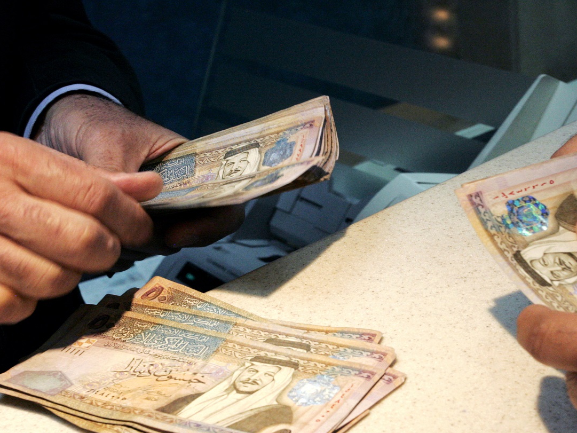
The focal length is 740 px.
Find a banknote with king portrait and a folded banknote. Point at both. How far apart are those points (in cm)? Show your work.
Banknote with king portrait: at (561, 259), depth: about 32.0 cm
Folded banknote: at (249, 158), depth: about 39.3 cm
Difference across the image: about 15.6 cm
Depth difference = 39.3 - 32.0 = 7.3 cm
Total distance = sqrt(difference across the image^2 + depth difference^2) = sqrt(15.6^2 + 7.3^2) = 17.2 cm
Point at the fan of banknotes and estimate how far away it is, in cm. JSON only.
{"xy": [205, 382], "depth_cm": 29.5}
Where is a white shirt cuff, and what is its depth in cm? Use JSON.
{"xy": [59, 95], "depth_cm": 47.8}
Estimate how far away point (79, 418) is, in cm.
28.3
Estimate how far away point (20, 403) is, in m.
0.300
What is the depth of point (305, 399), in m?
0.281
